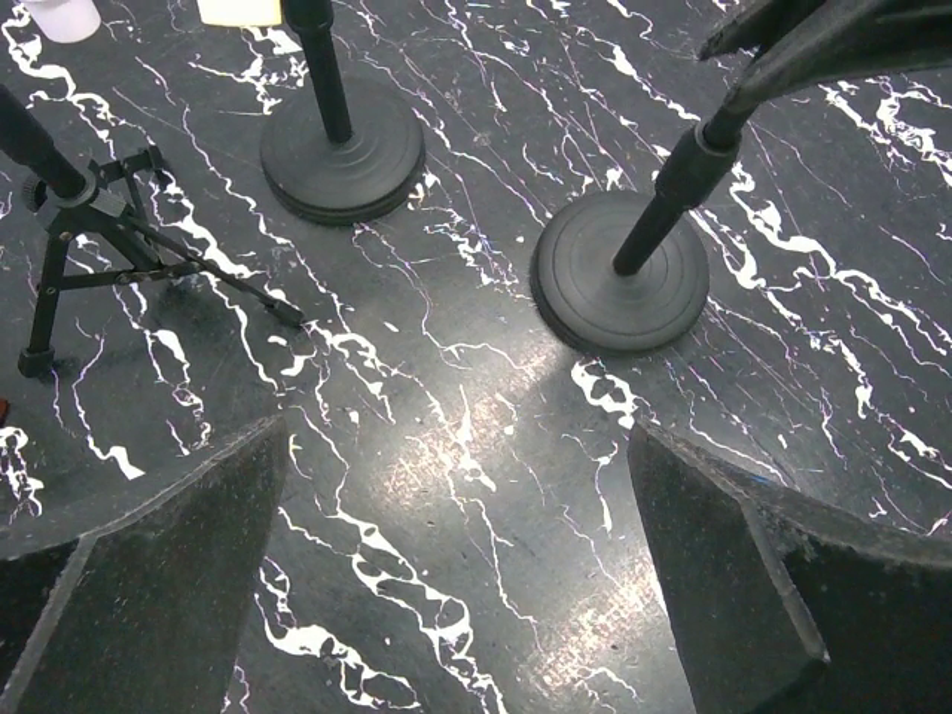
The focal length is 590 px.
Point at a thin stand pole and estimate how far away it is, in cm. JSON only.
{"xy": [702, 156], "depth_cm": 23.1}
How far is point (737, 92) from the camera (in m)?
0.183
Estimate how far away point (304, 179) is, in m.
0.372
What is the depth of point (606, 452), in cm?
34.0
